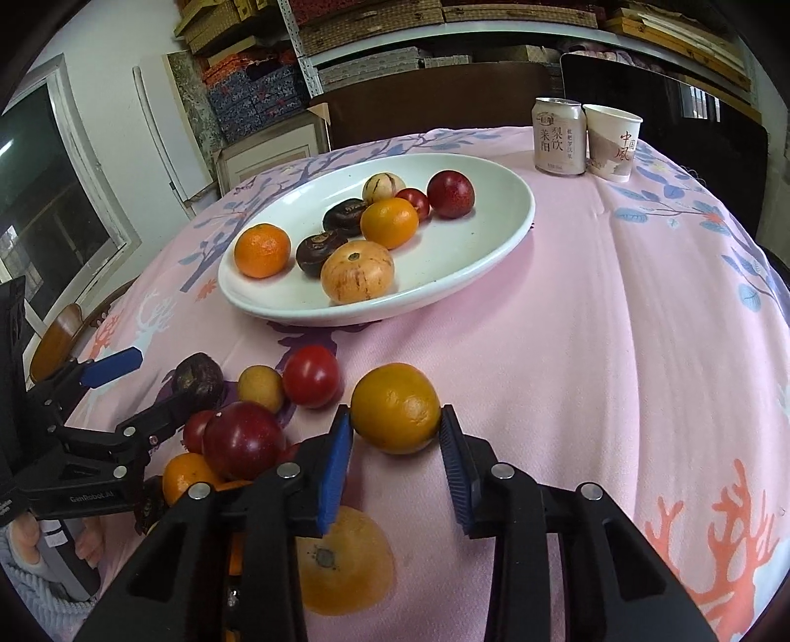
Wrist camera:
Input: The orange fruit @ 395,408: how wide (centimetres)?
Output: approx. 3.4 centimetres
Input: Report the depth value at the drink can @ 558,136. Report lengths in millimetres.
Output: approx. 239 millimetres
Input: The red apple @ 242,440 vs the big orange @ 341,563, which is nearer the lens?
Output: the big orange
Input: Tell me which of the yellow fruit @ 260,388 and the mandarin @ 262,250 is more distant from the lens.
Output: the mandarin
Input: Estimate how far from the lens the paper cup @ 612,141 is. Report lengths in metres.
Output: approx. 0.211 metres
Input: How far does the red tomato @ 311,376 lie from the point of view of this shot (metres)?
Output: approx. 0.138 metres
